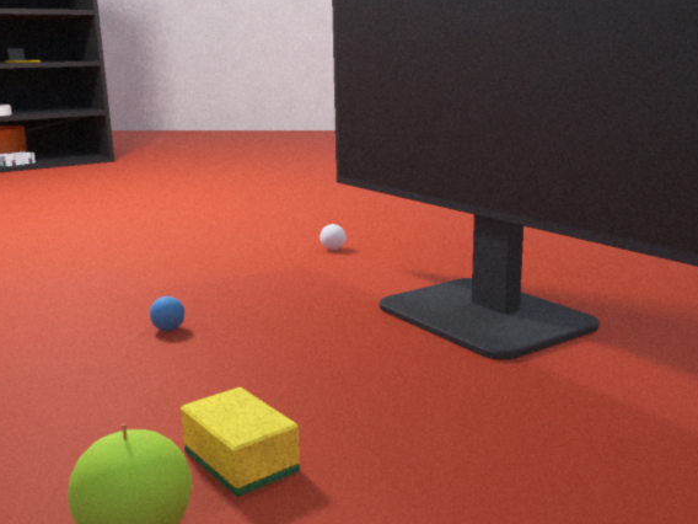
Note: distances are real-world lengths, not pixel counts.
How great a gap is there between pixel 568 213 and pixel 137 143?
7.513 feet

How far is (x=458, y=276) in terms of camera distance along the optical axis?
1.029 metres

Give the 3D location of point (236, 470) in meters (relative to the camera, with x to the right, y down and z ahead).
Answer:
(-0.079, 0.147, 0.514)

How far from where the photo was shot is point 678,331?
0.812 m

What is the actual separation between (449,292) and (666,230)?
12.91 inches

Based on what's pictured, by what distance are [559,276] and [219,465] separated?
0.635 metres

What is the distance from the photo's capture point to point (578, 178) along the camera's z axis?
716 mm

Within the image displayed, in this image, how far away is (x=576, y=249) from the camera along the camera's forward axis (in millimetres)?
1158

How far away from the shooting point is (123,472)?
439mm

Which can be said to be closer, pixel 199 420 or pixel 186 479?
pixel 186 479

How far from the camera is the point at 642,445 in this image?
1.901 ft

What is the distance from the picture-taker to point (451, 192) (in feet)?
2.861

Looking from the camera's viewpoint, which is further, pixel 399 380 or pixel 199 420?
pixel 399 380

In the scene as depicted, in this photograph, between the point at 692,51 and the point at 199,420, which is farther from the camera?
the point at 692,51

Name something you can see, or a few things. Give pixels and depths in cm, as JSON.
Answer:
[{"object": "ball", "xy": [167, 314], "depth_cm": 82.1}, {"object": "sponge", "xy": [240, 440], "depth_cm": 51.8}, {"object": "monitor", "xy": [540, 126], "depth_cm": 74.4}]

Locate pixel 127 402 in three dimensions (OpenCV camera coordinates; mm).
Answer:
(-203, 129, 668)

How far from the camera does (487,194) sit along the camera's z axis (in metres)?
0.823

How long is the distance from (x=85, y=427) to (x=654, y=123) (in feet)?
1.822
